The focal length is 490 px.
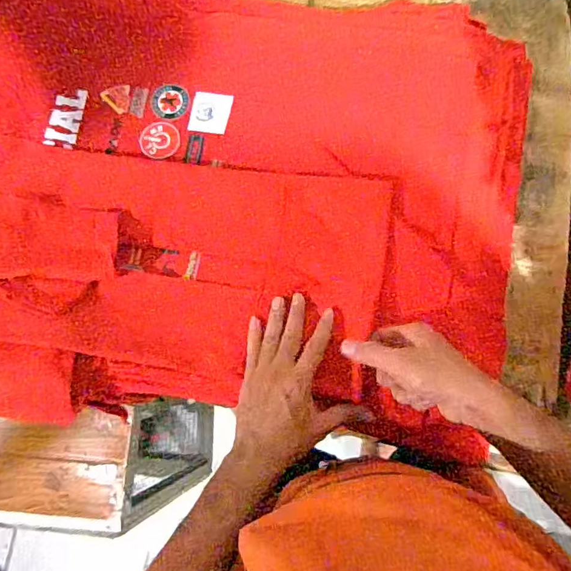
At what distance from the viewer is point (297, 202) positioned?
58.1cm

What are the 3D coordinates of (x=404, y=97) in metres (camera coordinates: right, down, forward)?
(0.150, -0.238, 0.607)

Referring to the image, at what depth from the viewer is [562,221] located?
58.1cm

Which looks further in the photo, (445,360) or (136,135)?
(136,135)

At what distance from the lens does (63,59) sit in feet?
2.099

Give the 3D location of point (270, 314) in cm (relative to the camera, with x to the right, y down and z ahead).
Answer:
(-1.8, 3.1, 54.3)

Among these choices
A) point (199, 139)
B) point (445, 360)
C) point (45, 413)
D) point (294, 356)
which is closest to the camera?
point (445, 360)

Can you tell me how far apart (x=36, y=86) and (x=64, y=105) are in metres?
0.047

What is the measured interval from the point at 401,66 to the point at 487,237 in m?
0.248

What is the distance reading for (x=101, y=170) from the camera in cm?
60.9

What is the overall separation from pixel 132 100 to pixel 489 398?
1.799ft

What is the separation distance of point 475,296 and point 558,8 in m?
0.425

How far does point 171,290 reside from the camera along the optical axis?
574mm

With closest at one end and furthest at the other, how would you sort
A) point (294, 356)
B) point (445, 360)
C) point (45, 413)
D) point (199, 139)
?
point (445, 360) < point (294, 356) < point (45, 413) < point (199, 139)

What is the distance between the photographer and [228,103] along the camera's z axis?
24.53 inches

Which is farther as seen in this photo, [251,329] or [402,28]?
[402,28]

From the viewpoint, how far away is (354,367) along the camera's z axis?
0.512 m

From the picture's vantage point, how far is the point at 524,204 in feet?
1.939

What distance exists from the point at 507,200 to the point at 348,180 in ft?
0.639

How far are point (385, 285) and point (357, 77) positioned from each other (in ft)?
0.929

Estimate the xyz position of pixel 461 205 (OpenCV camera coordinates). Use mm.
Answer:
(203, -94, 560)

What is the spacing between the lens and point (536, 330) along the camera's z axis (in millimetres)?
560
